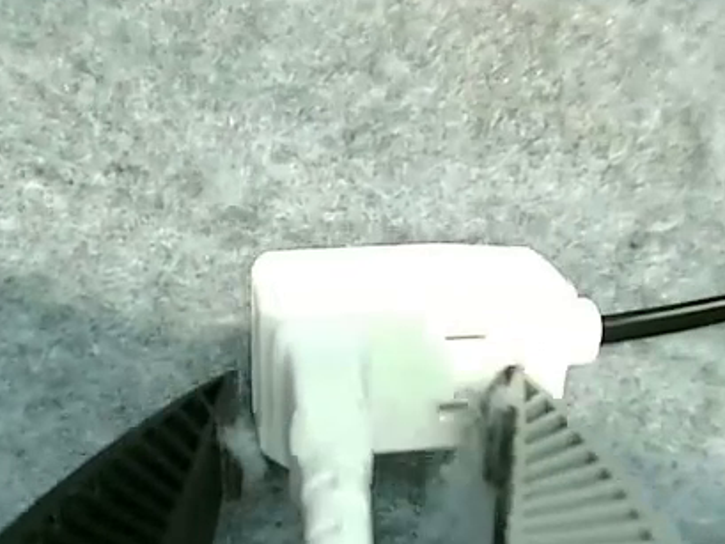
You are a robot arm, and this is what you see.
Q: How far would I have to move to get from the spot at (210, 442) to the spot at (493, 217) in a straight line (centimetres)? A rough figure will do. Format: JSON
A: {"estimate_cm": 6}
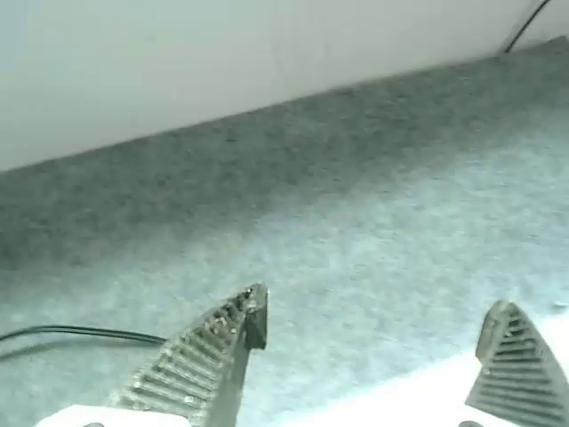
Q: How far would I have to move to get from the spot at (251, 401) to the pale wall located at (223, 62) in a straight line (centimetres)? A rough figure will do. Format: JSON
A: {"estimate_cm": 22}
